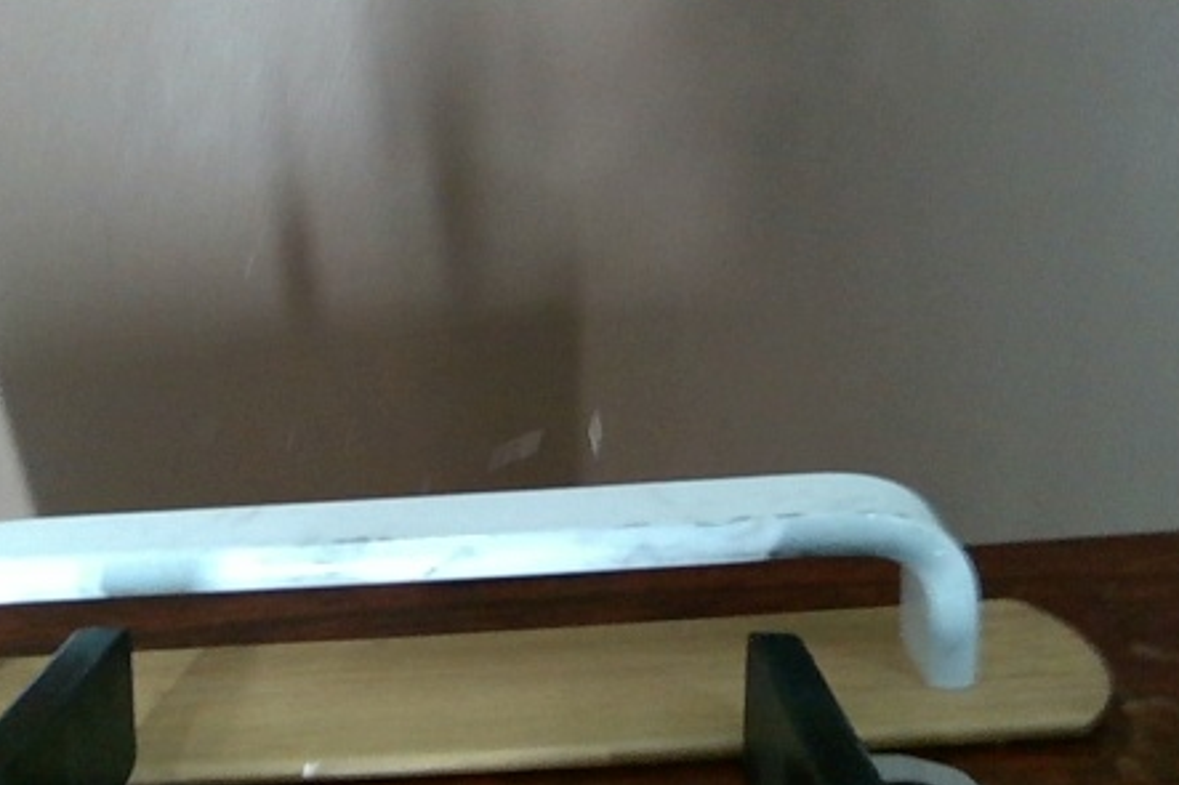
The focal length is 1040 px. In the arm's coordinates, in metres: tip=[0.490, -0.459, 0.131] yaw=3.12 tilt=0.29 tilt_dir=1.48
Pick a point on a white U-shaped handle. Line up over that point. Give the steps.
White U-shaped handle: pixel (416, 549)
Going straight down, the gripper lands at: (438, 659)
Offset right in the picture ≈ -0.001 m
Offset up in the picture ≈ 0.030 m
Picture right, in the arm's axes = (cos(yaw), sin(yaw)) = (cos(3.12), sin(3.12)) = (-1.000, 0.022)
Picture up, in the arm's axes = (-sin(yaw), cos(yaw)) = (-0.022, -1.000)
Move = offset right × picture right + offset up × picture up = -0.001 × (-1.000, 0.022) + 0.030 × (-0.022, -1.000) = (0.000, -0.030) m
Target = tip + move = (0.490, -0.459) + (0.000, -0.030) = (0.490, -0.489) m
Length of the move = √(0.000² + (-0.030)²) = 0.030 m
Lined up before the move (within 0.02 m)? 0.030 ≥ 0.02, so no
